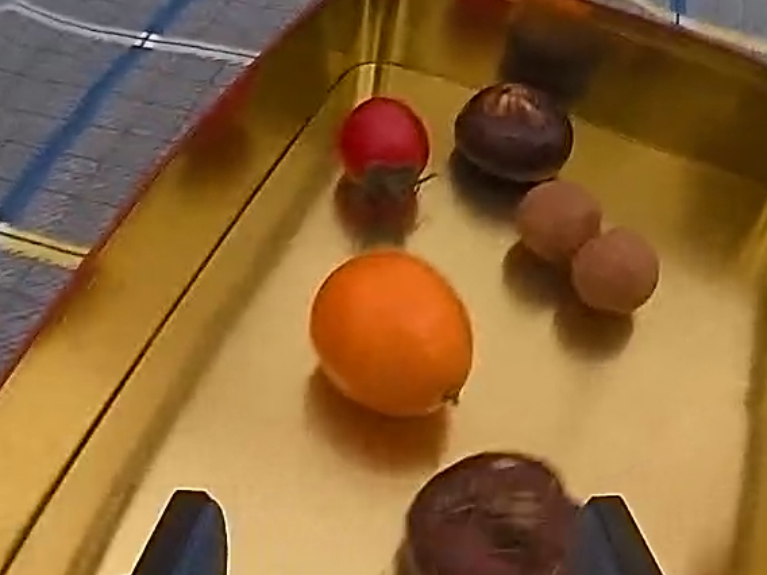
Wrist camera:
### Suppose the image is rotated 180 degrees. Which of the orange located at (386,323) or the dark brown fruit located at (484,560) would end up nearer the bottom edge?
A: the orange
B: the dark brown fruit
A

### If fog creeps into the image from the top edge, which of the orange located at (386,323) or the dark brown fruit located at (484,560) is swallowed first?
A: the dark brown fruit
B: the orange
B

